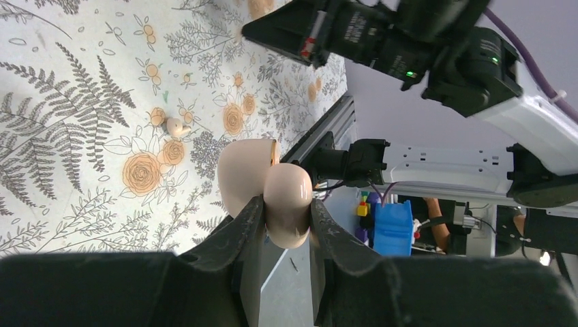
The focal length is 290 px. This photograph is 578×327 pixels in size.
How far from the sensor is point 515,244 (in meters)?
0.992

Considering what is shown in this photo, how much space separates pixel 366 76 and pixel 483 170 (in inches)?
17.35

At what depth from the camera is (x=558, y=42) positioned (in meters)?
0.606

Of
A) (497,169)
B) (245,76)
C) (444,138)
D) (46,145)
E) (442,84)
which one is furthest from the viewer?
(444,138)

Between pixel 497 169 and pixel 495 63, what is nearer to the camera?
pixel 495 63

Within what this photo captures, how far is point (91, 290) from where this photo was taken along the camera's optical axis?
0.031 metres

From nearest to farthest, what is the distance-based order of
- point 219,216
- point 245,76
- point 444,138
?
point 219,216, point 245,76, point 444,138

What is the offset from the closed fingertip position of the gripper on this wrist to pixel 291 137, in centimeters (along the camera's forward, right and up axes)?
(38.4, 0.4, 7.2)

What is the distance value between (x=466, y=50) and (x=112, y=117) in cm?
33.8

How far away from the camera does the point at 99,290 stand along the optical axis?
0.031m

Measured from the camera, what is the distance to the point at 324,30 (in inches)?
11.82

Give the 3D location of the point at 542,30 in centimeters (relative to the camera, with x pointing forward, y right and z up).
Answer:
(60.7, 52.6, 28.5)

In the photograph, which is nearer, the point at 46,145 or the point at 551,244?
the point at 46,145

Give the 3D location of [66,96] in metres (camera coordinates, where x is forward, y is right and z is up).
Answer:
(0.217, -0.167, 0.053)

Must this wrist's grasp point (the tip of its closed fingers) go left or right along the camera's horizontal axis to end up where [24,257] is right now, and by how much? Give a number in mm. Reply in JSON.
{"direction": "left", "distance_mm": 29}

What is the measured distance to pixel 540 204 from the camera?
17.18 inches

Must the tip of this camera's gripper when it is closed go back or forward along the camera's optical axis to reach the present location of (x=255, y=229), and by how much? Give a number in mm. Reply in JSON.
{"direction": "back", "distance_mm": 47}

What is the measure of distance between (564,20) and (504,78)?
0.492 metres

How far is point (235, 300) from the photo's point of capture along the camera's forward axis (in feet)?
0.213

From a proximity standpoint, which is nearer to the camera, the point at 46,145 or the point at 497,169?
the point at 46,145

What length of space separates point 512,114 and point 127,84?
1.299 ft

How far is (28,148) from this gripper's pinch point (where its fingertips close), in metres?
0.187

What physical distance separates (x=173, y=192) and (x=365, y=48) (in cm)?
25.4

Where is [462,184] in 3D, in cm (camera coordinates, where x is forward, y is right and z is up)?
(48.2, 28.5, -2.9)

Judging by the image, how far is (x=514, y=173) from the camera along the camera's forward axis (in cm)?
43.4

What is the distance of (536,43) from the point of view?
0.620 meters

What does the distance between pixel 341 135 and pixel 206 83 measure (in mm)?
494
